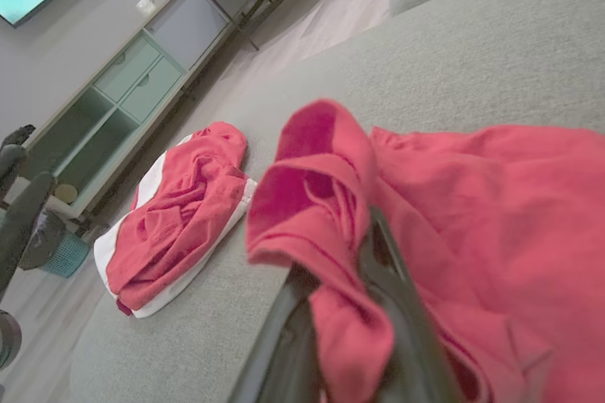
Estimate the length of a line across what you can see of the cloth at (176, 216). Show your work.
True size: about 19.3 cm
Endpoints: (115, 297), (241, 133)
Size in the image = sqrt((241 - 115)^2 + (297 - 133)^2) = 207 px
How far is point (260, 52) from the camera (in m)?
2.21
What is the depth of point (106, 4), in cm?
223.3
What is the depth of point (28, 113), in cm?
195.6
